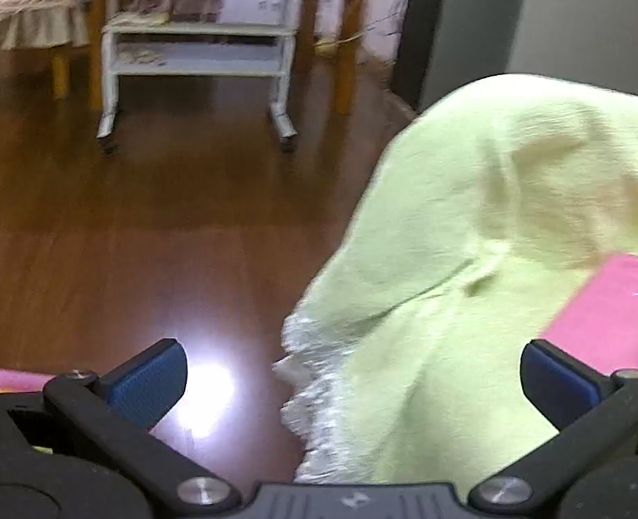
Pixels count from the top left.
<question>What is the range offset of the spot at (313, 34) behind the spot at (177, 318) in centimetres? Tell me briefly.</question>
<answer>Just about 143.8 centimeters.</answer>
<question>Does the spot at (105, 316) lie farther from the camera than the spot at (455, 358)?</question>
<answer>Yes.</answer>
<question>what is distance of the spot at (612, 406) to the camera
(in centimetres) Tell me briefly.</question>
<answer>About 7.5 centimeters from the camera.</answer>
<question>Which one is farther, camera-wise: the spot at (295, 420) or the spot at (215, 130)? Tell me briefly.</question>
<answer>the spot at (215, 130)</answer>
